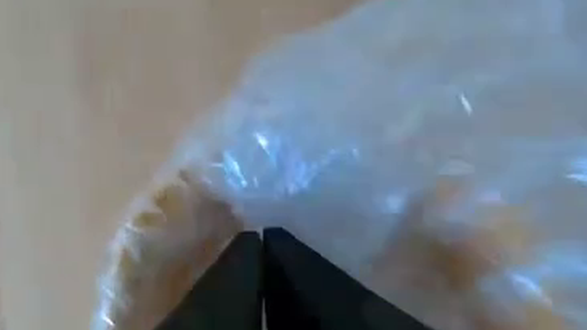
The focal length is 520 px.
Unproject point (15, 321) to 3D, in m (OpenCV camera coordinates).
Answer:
(-0.113, 0.064, 0.196)

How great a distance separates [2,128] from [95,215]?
2.22 inches

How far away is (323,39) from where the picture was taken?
0.674ft

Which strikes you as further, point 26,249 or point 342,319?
point 26,249

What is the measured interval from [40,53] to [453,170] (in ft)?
0.558

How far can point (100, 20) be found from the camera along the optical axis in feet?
0.687

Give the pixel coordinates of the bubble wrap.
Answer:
(242, 207)

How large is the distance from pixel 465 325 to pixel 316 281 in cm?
12.5

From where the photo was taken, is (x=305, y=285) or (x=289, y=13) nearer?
(x=305, y=285)

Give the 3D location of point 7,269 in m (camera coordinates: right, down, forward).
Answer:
(-0.117, 0.043, 0.198)

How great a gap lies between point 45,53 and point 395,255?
16.2 centimetres

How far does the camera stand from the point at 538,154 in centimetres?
19.6

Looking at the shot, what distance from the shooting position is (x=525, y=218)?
0.191 meters

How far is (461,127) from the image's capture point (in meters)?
0.197

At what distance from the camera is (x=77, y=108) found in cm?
20.5

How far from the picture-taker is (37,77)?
207mm

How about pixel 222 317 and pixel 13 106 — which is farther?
pixel 13 106

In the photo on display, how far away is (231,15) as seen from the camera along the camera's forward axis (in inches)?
8.21
